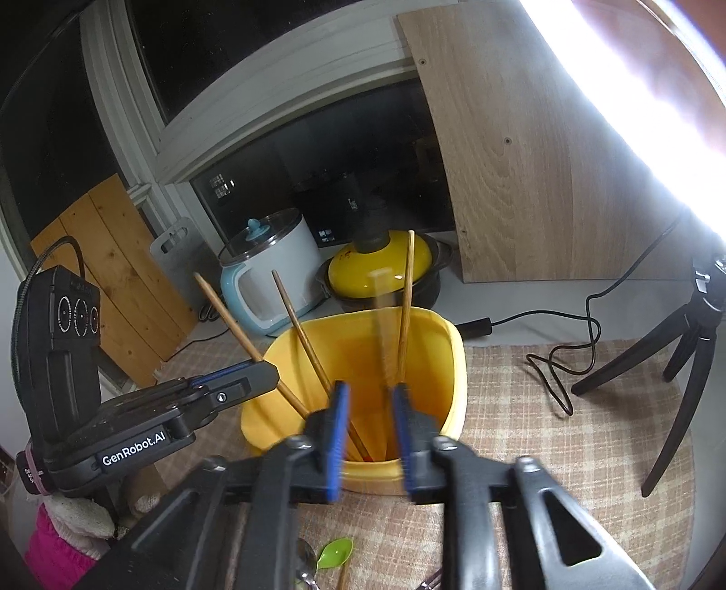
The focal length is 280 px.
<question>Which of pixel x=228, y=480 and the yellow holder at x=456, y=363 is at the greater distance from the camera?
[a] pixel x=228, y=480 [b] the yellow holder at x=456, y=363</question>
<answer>b</answer>
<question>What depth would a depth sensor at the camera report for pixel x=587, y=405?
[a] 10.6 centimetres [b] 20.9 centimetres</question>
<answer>b</answer>
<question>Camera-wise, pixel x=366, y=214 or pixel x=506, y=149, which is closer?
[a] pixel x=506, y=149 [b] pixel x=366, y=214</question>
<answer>a</answer>
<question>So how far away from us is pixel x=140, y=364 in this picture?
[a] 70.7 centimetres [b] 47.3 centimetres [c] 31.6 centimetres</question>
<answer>b</answer>
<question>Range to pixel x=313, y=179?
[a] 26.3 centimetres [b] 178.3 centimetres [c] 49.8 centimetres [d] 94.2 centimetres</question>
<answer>c</answer>
